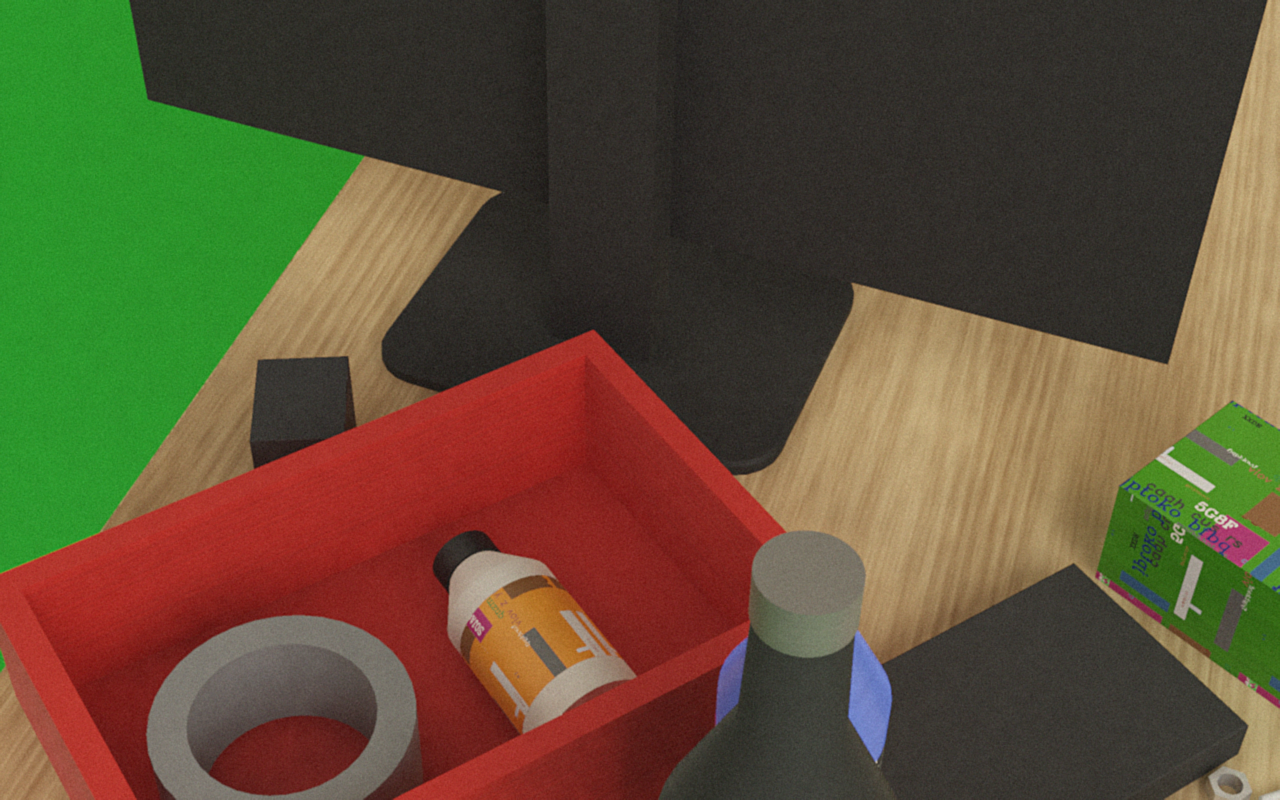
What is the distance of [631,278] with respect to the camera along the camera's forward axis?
97.2 cm

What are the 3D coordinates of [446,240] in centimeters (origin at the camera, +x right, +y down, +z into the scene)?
(-10.9, -9.0, 109.3)

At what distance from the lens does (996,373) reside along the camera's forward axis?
1.019 metres

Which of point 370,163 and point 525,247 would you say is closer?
point 525,247

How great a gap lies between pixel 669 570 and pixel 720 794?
0.354 m

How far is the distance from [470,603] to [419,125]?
284mm

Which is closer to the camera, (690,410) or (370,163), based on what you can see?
(690,410)

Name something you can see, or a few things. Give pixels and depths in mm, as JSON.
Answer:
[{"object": "monitor", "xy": [755, 156], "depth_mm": 927}]

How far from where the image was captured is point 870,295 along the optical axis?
1.064 metres

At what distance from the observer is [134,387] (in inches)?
87.76

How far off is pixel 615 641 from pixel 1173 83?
1.128 ft

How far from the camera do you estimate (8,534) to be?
6.755 ft

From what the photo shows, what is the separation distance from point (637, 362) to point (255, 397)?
0.656 ft

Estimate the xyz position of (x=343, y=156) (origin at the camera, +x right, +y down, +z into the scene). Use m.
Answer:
(-0.392, -0.322, 2.562)

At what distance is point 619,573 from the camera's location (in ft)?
2.979

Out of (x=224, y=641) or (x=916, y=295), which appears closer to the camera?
(x=224, y=641)

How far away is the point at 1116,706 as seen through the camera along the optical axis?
0.832 m

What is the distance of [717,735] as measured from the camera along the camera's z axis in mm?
566
